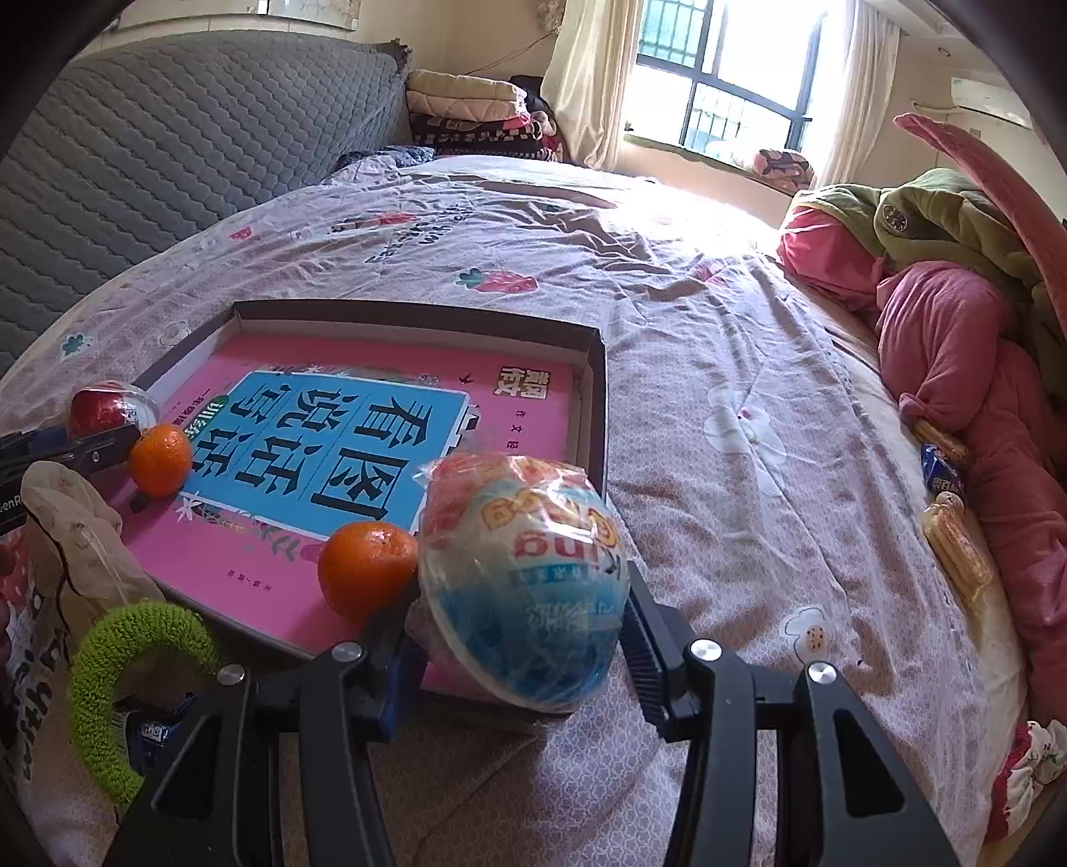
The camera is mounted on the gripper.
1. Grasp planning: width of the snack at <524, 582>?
Maybe 4.7cm.
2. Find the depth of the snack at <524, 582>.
Estimated at 7.9cm.
